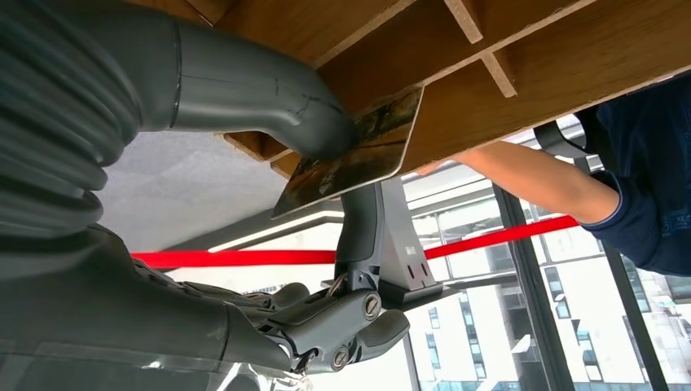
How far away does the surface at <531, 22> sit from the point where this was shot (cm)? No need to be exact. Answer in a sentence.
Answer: The distance between the lens and the surface at <531, 22> is 9 cm.
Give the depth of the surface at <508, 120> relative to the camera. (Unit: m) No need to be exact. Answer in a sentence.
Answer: The distance from the camera to the surface at <508, 120> is 0.12 m.
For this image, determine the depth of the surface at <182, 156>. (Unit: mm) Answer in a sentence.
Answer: The distance from the camera to the surface at <182, 156> is 2164 mm.
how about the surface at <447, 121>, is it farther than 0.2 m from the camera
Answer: No.
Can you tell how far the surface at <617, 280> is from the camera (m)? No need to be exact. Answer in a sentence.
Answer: The estimated depth of the surface at <617, 280> from the camera is 2.49 m.
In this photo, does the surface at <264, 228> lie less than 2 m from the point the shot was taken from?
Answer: No.
